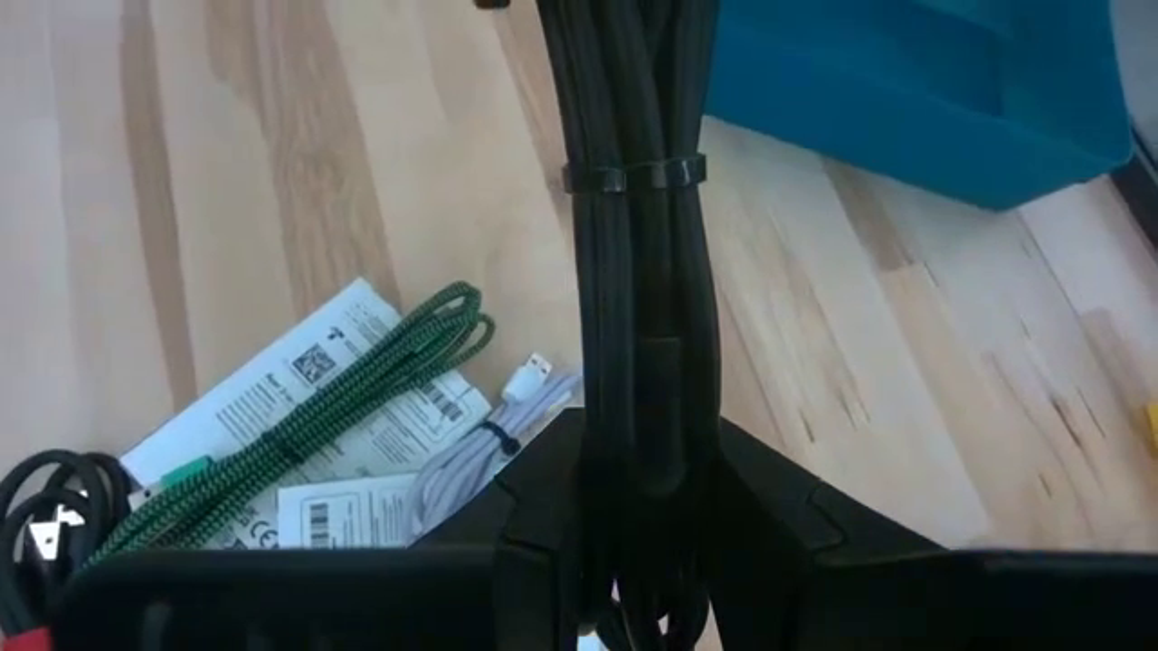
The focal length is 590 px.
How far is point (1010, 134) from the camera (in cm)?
31.1
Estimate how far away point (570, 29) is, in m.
0.071
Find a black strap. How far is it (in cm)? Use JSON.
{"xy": [677, 172], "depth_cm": 7.3}
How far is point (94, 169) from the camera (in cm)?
27.0
